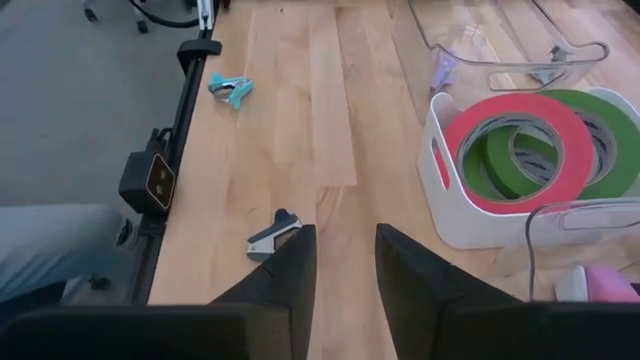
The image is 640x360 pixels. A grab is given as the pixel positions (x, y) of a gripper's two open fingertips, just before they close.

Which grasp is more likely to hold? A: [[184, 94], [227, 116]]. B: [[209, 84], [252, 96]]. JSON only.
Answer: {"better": "B", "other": "misses"}

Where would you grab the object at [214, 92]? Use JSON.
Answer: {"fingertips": [[203, 96], [260, 84]]}

